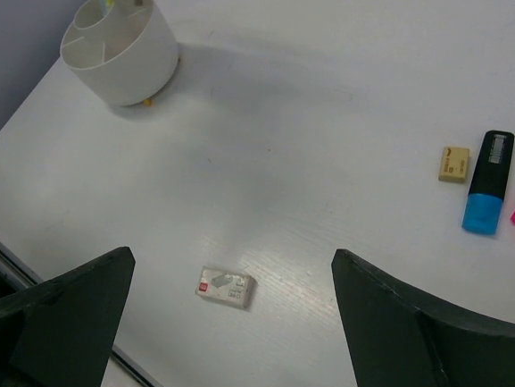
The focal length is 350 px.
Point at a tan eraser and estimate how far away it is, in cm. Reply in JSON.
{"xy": [455, 156], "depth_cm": 33.3}
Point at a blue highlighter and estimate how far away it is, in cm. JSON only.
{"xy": [489, 182], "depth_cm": 31.1}
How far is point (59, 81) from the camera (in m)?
0.624
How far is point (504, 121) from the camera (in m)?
0.343
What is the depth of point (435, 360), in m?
0.069
